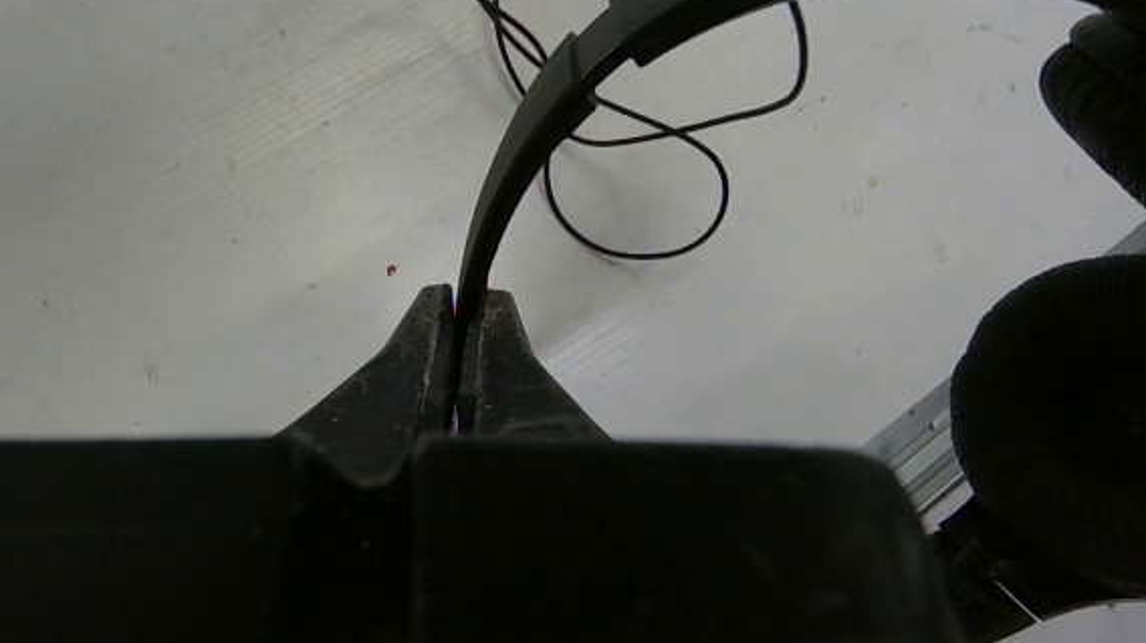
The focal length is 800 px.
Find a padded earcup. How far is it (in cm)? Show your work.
Pixel: (1054, 394)
Opposite edges: (1055, 269), (1055, 559)
Apparent size = 559 - 269 = 290 px
Actual size ~ 6.0 cm
Distance = focal length * actual size / apparent size = 800 * 6.0 / 290 = 16.6 cm
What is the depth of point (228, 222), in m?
0.302
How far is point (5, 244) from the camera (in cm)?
28.1
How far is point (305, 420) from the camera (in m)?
0.089
